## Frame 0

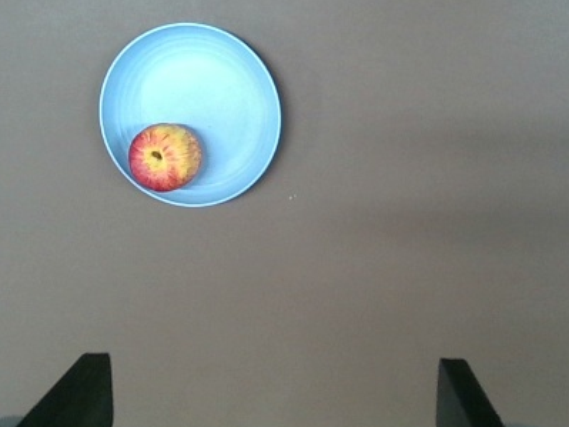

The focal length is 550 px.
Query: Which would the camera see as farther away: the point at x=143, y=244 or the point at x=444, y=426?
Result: point at x=143, y=244
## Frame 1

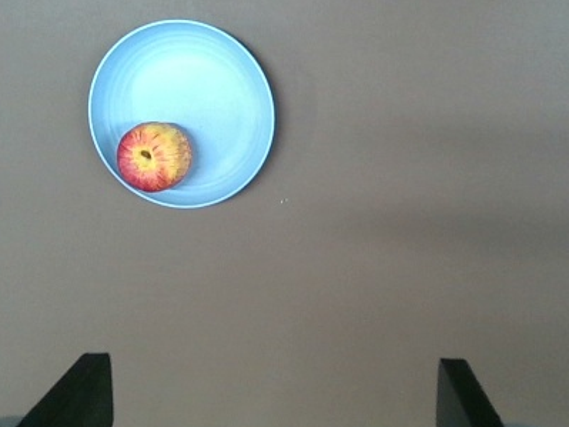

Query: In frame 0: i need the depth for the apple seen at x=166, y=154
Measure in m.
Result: 0.578
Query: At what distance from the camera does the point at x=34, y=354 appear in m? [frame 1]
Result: 0.706
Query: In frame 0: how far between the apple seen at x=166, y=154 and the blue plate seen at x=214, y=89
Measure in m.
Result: 0.094
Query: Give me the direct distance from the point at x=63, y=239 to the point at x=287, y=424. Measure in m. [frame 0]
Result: 0.362
